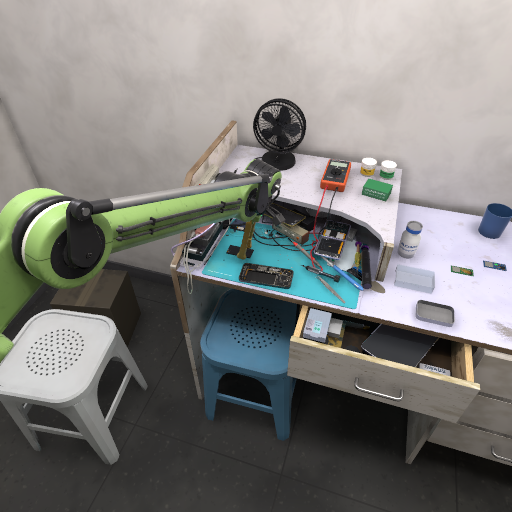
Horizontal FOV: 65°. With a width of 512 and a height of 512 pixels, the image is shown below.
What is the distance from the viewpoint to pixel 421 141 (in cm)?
125.0

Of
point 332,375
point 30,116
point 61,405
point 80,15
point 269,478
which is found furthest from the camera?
point 30,116

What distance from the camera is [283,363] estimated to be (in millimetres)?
1290

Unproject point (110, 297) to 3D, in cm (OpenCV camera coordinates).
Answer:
(-61.2, 17.5, 169.5)

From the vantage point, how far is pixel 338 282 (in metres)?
1.11

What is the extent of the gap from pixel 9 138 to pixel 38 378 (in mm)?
1093

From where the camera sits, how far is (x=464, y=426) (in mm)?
1185

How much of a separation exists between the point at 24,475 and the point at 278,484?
92.3 cm

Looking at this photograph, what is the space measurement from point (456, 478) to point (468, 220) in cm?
92.4

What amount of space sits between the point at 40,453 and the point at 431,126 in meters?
1.79

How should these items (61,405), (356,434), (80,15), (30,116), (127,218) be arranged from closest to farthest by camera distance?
(127,218)
(61,405)
(80,15)
(356,434)
(30,116)

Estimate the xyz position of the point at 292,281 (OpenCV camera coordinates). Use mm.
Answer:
(101, 71, 1116)

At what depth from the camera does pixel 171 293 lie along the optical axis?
2.11 metres

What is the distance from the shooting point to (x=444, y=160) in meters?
1.27

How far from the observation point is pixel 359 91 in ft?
3.97

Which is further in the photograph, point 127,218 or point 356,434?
point 356,434

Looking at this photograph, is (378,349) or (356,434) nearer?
(378,349)

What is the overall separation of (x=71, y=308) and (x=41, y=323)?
263mm

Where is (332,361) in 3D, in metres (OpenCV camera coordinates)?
(0.191, 0.263, 1.004)

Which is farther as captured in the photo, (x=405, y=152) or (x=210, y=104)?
(x=210, y=104)

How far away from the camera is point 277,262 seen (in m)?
1.17

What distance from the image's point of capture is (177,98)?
1.42 m

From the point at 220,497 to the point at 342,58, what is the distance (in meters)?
1.48
